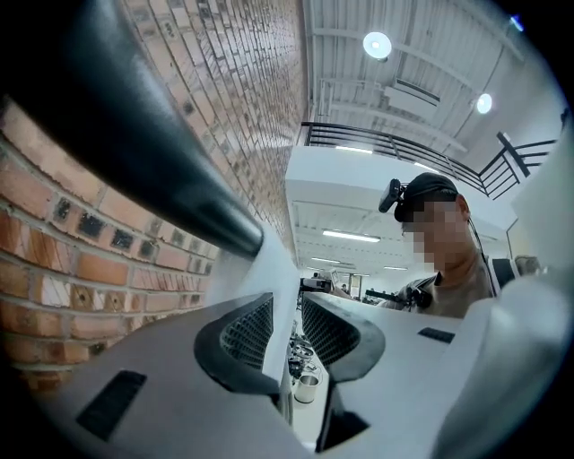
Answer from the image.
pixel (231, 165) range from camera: 506 mm
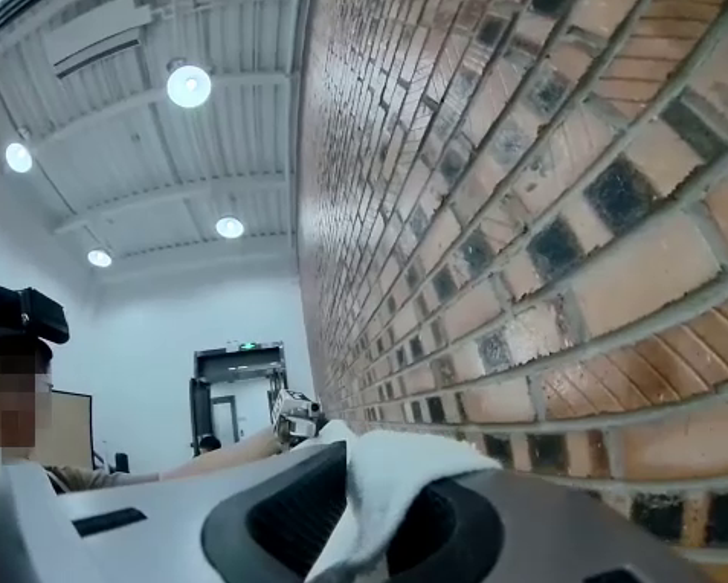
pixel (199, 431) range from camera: 3075 mm
